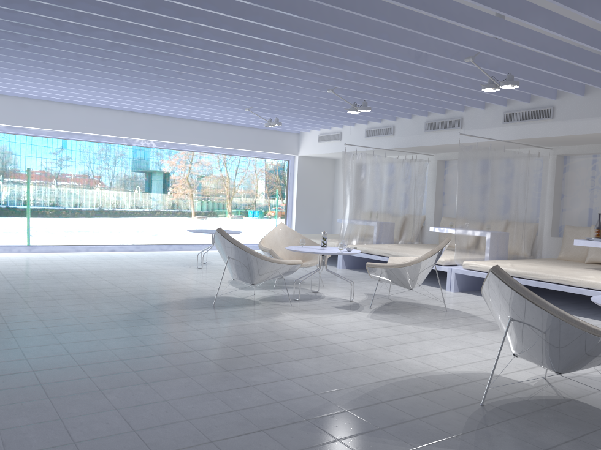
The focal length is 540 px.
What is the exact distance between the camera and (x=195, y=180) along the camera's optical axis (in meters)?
12.0

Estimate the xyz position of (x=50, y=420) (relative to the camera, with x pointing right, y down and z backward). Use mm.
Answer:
(-1132, 889, -2450)

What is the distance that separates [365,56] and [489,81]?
124 centimetres

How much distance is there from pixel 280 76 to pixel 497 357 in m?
4.58

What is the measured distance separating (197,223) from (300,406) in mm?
9690

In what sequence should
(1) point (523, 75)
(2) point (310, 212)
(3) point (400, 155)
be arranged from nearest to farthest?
1. (1) point (523, 75)
2. (3) point (400, 155)
3. (2) point (310, 212)

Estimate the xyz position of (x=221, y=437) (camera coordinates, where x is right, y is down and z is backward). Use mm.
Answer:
(-347, 930, -2370)

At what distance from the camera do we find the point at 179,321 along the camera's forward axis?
14.8 feet

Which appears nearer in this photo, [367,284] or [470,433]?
[470,433]

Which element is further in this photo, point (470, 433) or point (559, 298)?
point (559, 298)

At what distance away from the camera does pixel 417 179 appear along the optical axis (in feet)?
31.4

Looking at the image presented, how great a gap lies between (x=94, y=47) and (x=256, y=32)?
5.69 ft

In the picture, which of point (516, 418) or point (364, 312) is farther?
point (364, 312)

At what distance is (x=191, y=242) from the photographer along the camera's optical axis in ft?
39.6

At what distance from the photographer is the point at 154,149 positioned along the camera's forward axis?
37.7 ft

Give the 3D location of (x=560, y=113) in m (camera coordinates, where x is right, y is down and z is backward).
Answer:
(3.21, -1.38, -6.75)

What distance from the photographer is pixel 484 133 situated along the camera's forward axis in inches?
301

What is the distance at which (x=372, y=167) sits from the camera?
892 cm

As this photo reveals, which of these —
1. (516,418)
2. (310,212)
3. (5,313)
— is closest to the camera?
(516,418)

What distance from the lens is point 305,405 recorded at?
2.80 meters

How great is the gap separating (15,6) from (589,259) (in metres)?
7.03

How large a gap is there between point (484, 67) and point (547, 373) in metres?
3.16

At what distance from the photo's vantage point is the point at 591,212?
24.9ft
